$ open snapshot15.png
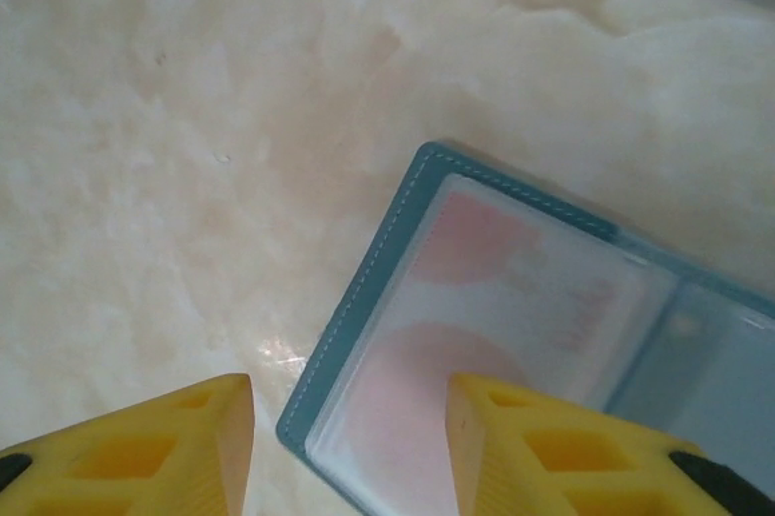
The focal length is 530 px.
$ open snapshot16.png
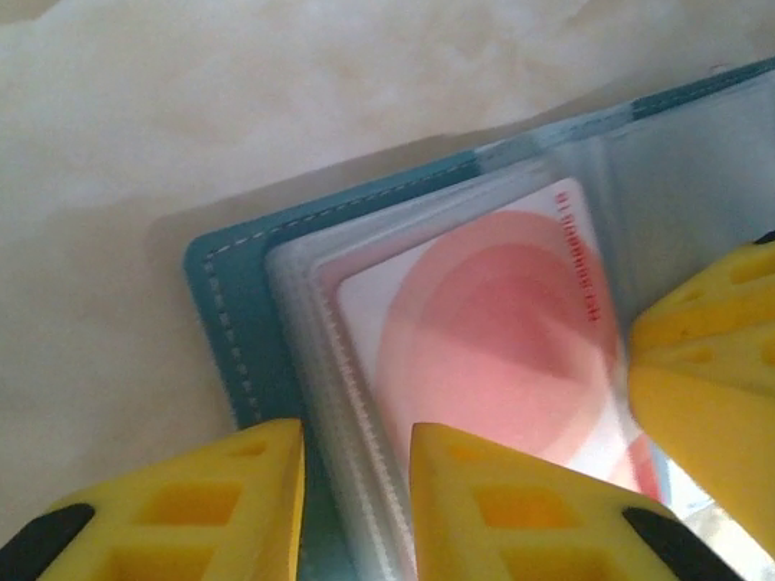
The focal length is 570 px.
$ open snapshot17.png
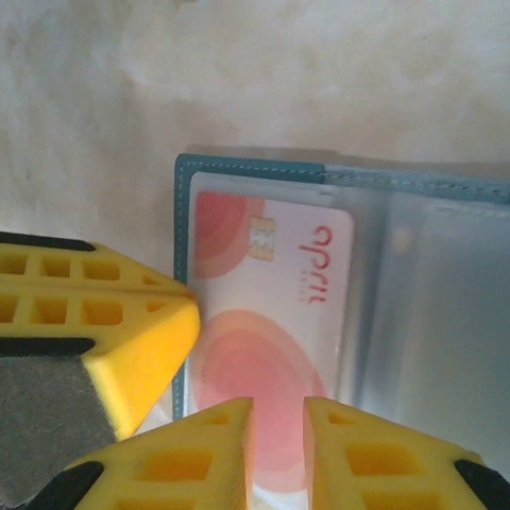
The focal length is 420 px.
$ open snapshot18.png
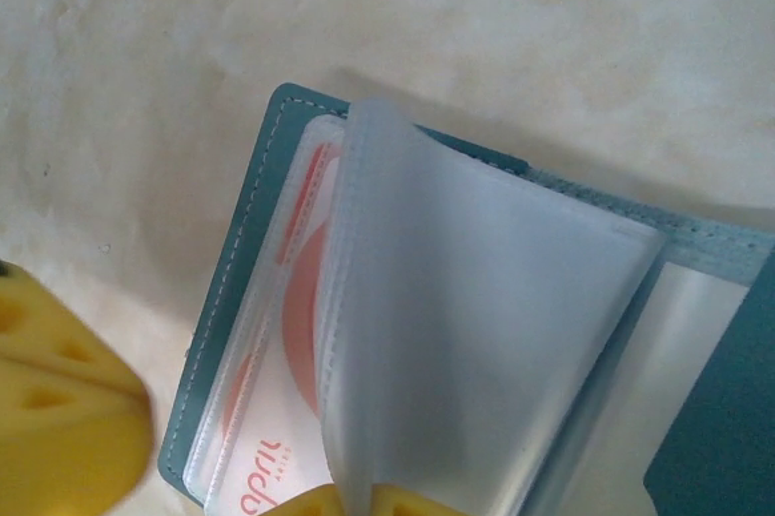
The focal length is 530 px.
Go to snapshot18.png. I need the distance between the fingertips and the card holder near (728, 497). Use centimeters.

6.1

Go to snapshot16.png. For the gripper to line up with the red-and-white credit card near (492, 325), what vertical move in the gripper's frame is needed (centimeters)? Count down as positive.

-1.3

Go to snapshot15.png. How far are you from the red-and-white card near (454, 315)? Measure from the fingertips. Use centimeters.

5.9

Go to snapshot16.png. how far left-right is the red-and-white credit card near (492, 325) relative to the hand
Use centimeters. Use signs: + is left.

-2.4

